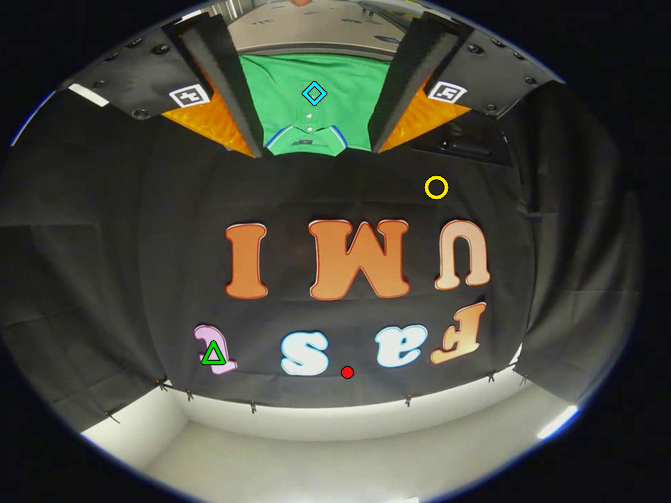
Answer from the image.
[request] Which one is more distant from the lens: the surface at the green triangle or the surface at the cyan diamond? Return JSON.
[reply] {"answer": "surface at the green triangle"}
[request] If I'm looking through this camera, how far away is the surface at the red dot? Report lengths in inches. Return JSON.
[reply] {"answer_in": 34}
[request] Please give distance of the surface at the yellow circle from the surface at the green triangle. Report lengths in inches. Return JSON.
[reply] {"answer_in": 49}
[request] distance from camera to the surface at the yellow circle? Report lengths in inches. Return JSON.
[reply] {"answer_in": 33}
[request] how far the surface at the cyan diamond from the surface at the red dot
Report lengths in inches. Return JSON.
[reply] {"answer_in": 42}
